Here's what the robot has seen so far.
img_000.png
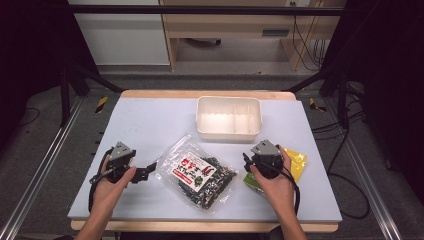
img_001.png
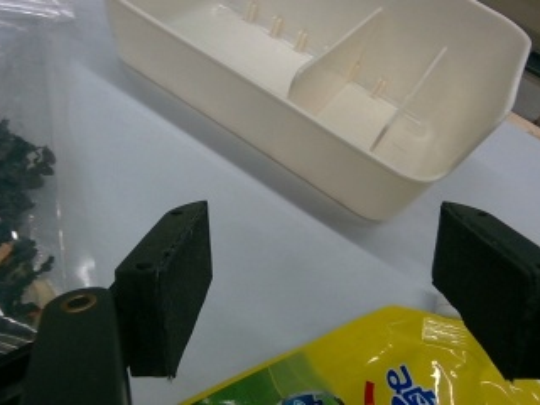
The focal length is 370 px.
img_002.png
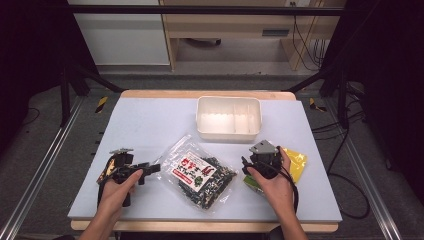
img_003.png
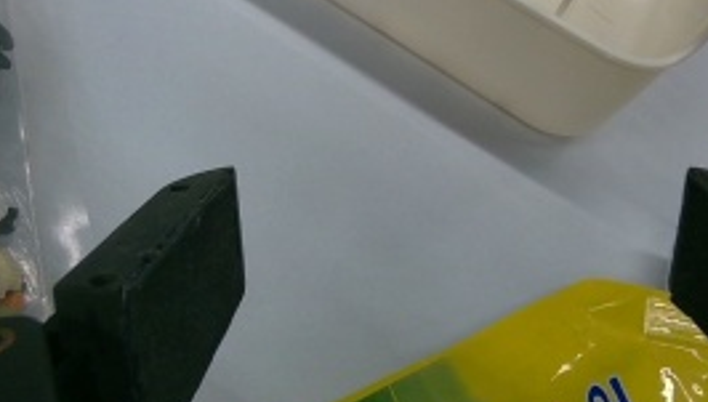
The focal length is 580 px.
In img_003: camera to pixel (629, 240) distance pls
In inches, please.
about 7.2 inches
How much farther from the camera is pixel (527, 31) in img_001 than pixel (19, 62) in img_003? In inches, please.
35.2 inches
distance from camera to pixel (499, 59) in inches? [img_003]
about 6.8 inches
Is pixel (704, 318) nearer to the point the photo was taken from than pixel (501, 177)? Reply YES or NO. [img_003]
YES
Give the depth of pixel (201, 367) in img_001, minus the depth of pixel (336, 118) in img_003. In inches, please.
-1.5 inches
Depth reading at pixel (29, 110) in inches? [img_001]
about 8.1 inches
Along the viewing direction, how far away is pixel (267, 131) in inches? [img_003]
about 7.0 inches
